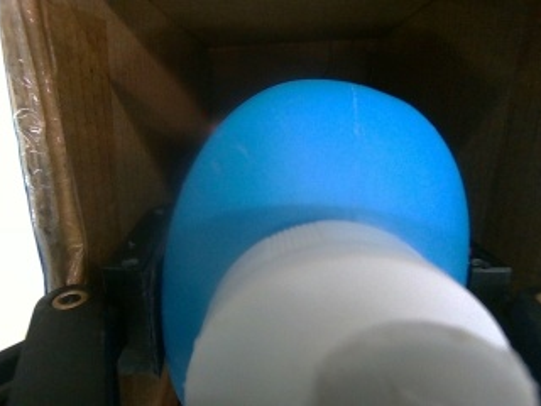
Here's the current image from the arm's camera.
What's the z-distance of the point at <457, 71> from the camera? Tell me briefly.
Somewhere near 116mm.
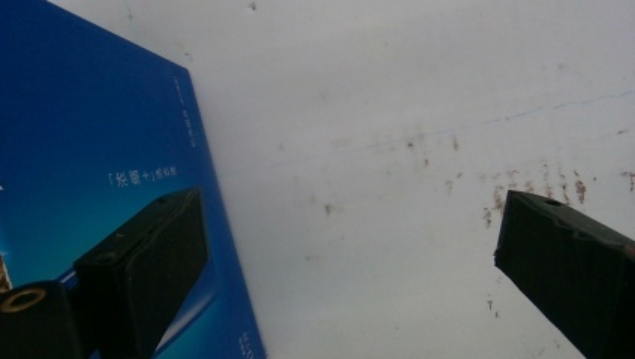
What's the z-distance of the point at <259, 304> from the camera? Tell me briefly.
Somewhere near 262mm.
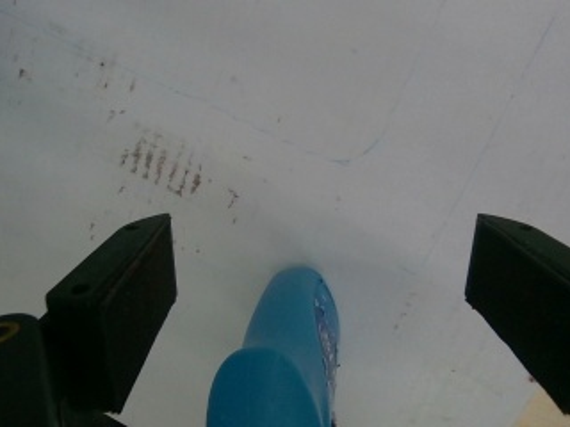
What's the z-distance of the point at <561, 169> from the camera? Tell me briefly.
Somewhere near 274mm.
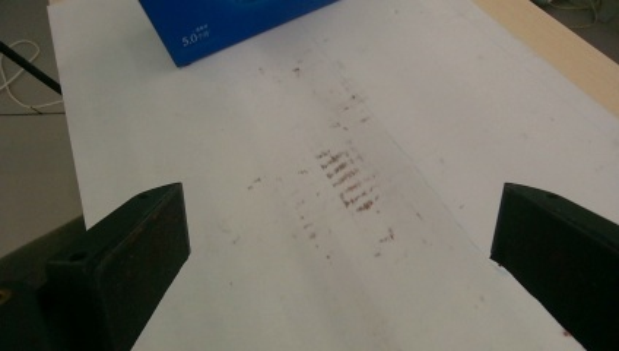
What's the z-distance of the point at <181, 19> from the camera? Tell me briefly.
Somewhere near 333mm.
